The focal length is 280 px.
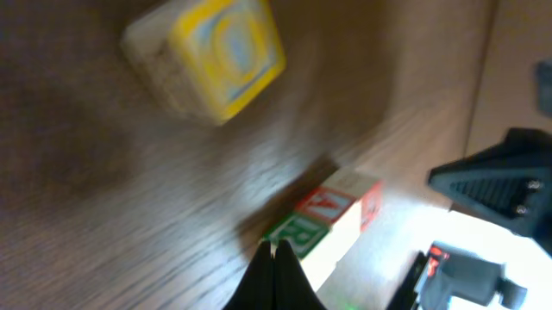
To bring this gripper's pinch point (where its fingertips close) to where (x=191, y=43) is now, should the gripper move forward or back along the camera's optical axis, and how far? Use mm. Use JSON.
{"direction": "back", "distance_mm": 23}

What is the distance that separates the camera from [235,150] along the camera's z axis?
5.13 inches

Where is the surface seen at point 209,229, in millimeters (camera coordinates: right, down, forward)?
(-31, 34, 128)

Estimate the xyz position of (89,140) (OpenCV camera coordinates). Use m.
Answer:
(-0.058, -0.005, 0.085)

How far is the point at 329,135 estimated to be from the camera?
18.9 centimetres

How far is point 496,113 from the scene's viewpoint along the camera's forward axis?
0.644 m

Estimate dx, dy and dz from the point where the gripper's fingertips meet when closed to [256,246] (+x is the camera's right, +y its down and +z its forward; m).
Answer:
(-0.010, 0.017, 0.061)

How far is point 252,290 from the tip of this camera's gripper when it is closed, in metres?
0.034

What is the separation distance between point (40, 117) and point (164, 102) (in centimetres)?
3.6

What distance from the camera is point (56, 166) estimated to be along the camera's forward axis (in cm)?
8.0

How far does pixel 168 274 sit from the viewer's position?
0.384 feet

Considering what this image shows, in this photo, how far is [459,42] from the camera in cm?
41.1

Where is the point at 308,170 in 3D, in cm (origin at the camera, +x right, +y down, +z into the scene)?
(2.0, 0.9, 18.0)

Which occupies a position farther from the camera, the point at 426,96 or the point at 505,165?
the point at 426,96

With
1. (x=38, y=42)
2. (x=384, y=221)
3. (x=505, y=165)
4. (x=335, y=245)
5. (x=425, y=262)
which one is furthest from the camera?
(x=425, y=262)

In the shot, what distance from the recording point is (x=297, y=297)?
5.9cm

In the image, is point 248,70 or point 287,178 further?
point 287,178

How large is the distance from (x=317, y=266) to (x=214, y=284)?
5.4cm

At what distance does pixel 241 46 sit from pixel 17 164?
0.227 feet

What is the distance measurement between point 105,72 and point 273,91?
7.6 centimetres

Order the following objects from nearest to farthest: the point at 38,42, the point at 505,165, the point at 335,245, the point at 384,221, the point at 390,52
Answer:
1. the point at 38,42
2. the point at 335,245
3. the point at 505,165
4. the point at 390,52
5. the point at 384,221

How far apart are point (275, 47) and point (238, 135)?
47mm

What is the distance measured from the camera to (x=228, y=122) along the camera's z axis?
0.125 m

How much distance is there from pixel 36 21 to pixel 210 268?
113 millimetres

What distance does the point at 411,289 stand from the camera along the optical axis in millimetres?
475

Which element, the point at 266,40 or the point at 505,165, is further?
the point at 505,165

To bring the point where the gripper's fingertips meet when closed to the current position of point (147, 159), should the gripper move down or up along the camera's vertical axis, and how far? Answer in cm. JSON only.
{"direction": "up", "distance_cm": 3.2}
